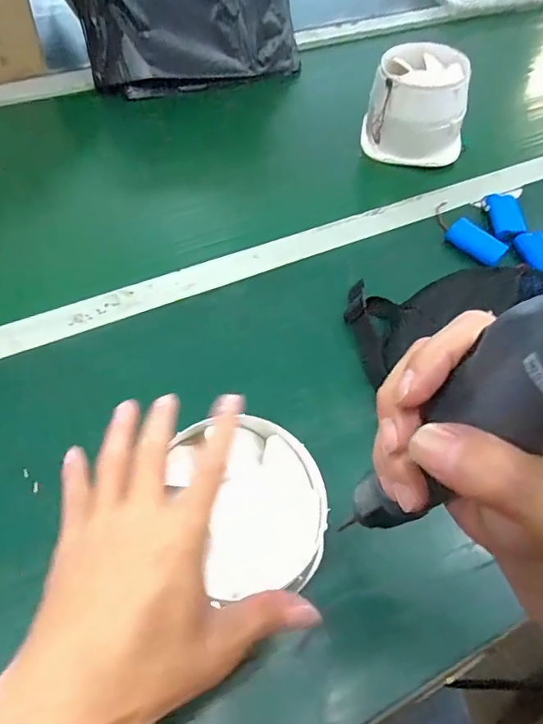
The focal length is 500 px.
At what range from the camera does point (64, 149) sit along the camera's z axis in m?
0.76

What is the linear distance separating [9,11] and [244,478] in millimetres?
708

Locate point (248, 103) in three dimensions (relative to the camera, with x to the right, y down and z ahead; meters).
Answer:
(-0.037, -0.409, 0.788)

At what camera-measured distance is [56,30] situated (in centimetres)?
92.9

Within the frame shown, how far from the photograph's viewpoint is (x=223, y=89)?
76.4cm

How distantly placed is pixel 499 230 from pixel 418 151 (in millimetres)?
156

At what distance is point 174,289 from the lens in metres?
0.53

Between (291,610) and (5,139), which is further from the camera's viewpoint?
(5,139)

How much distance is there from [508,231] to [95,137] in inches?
23.82

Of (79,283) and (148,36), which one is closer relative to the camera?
(148,36)

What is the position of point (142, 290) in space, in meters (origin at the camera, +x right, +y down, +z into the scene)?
(-0.136, -0.076, 0.524)

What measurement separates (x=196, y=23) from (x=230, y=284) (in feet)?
1.44

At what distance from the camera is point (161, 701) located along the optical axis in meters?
0.20

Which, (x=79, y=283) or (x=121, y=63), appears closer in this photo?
(x=121, y=63)

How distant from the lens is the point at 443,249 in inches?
23.79

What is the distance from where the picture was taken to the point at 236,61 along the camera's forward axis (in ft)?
2.46

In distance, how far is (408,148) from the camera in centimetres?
65.1

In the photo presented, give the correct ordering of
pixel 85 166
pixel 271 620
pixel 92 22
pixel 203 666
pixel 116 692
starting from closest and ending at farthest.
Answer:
pixel 116 692, pixel 203 666, pixel 271 620, pixel 92 22, pixel 85 166

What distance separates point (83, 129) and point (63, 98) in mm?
46

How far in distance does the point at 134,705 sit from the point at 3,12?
2.646 feet

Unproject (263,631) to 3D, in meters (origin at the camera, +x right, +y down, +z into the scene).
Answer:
(-0.004, 0.125, 0.231)

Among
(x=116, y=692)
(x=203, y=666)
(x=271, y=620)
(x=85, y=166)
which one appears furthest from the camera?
(x=85, y=166)

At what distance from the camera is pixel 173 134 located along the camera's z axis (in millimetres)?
771
